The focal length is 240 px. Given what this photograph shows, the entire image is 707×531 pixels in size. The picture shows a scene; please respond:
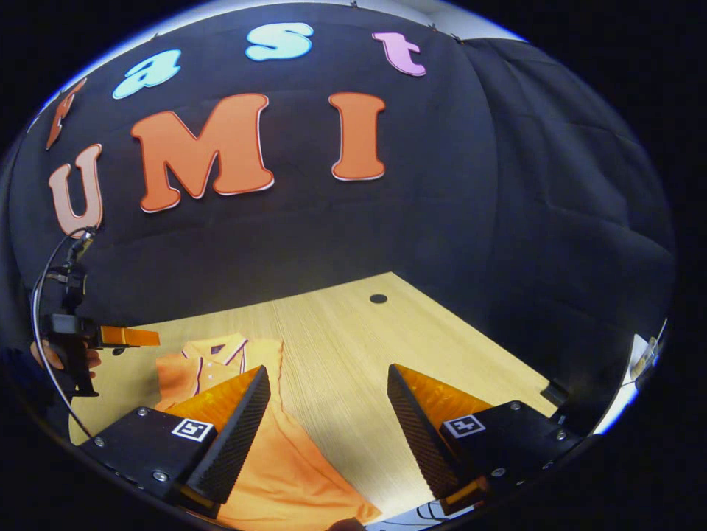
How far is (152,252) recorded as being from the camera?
0.458 meters

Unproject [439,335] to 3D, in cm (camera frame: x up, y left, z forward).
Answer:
(-17.5, -19.9, 49.2)

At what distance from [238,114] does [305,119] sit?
16.3 cm

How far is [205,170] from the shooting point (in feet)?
1.405

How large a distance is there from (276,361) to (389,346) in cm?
24.2

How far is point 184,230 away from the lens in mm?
477

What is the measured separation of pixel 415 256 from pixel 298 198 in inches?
18.56

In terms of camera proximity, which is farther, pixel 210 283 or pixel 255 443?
pixel 210 283

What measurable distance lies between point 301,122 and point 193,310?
675 mm

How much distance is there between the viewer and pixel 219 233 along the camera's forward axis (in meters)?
0.525

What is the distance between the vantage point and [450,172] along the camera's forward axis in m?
0.635

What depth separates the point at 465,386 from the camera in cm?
34.0

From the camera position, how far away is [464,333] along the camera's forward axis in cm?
48.1

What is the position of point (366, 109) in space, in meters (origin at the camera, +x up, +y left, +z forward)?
(0.465, -0.051, 0.497)

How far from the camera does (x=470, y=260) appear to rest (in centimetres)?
70.0

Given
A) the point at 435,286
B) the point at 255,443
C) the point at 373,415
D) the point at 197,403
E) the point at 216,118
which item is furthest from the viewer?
the point at 435,286

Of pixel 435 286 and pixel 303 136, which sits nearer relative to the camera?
pixel 303 136
